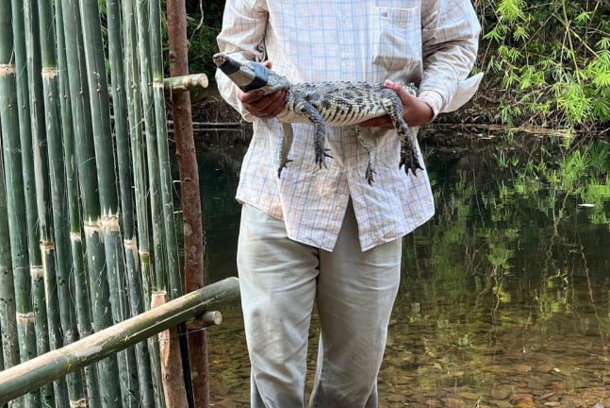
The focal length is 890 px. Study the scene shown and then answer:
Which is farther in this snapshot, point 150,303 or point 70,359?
point 150,303

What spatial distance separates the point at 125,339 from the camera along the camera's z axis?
7.96 ft

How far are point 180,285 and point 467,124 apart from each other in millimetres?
10304

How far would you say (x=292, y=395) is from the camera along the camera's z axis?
239cm

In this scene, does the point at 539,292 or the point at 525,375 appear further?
the point at 539,292

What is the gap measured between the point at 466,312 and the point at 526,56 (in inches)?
277

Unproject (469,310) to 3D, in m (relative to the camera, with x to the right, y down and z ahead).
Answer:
(0.97, 0.63, 5.49)

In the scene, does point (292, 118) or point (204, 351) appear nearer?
point (292, 118)

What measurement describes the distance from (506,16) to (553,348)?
6518 mm

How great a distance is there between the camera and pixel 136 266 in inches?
106

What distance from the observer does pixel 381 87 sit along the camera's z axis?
221 centimetres

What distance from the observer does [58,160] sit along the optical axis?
275 cm

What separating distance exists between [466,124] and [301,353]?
1069 centimetres

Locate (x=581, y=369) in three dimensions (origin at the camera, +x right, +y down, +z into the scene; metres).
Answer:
(1.38, 0.83, 4.71)

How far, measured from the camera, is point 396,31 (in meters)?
2.29

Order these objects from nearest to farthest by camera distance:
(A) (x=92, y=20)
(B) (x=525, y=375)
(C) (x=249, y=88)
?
(C) (x=249, y=88)
(A) (x=92, y=20)
(B) (x=525, y=375)

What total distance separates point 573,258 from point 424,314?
166cm

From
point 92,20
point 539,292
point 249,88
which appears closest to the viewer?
point 249,88

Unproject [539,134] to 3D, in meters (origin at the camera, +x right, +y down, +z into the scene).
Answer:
(3.06, -0.92, 11.97)

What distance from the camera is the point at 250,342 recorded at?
2.37m

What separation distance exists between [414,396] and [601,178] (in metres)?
5.60

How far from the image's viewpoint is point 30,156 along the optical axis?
281 cm

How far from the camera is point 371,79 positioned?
2.28m
